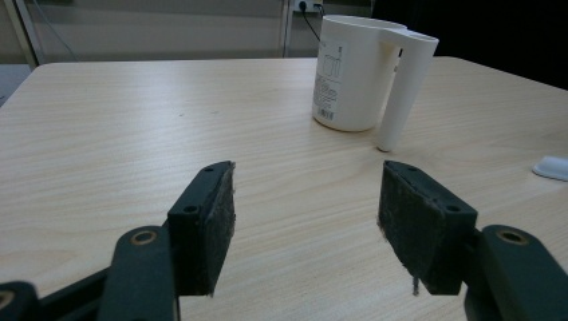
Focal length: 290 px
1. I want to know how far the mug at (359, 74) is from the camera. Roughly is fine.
24 centimetres
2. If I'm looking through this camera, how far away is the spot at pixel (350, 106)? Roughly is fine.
26 centimetres
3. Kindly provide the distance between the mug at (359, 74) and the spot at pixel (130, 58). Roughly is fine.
137 centimetres
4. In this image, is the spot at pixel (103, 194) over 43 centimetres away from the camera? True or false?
false
